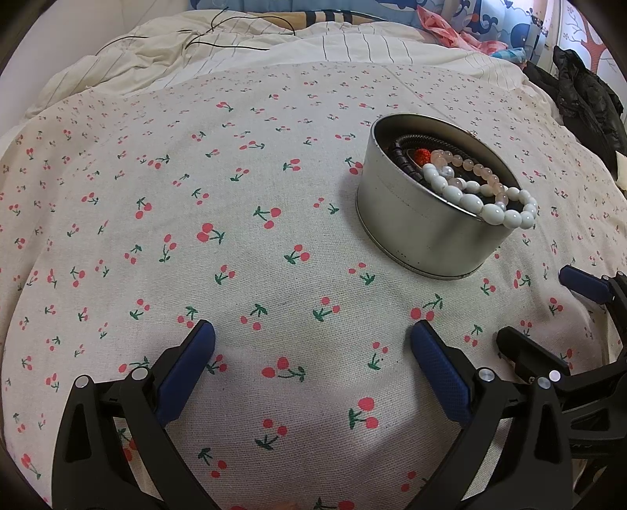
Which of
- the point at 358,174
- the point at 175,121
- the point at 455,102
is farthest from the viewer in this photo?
the point at 455,102

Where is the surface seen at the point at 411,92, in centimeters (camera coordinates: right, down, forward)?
(14.1, -23.1, 26.4)

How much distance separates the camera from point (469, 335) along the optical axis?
0.10 m

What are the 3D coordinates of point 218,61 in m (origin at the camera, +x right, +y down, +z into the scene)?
(-0.217, -0.451, 0.394)

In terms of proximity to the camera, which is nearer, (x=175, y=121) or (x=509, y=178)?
(x=509, y=178)

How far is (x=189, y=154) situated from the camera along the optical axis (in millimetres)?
165

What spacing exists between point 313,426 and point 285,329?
0.04 m

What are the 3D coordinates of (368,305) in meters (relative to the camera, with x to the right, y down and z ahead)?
(0.025, 0.022, 0.105)

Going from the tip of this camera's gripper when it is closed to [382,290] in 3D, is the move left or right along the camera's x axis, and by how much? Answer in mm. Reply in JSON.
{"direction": "right", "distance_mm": 33}

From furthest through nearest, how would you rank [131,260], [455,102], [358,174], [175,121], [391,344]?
[455,102] → [175,121] → [358,174] → [131,260] → [391,344]

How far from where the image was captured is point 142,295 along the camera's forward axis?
10.9 centimetres

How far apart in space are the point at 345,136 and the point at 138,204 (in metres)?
0.17

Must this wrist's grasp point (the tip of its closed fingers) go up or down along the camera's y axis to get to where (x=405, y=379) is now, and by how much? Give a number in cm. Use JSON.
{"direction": "down", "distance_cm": 1.8}

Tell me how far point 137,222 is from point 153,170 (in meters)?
0.05

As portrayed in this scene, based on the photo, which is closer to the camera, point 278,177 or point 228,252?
point 228,252

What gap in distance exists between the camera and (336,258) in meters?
0.12

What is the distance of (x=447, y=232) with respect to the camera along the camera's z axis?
0.306 ft

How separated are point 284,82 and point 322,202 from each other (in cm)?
24.6

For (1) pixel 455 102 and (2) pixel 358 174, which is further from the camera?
(1) pixel 455 102

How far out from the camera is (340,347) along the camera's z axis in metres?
0.10

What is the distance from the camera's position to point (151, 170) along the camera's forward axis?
0.510 ft

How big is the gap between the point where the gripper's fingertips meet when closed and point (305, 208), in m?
0.06

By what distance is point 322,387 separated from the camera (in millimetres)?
86

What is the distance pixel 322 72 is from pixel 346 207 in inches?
11.69

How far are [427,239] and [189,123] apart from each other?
0.23 meters

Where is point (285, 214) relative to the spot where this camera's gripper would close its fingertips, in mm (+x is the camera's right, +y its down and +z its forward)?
(-14, -57, 0)

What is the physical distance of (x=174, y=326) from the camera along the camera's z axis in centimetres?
10.1
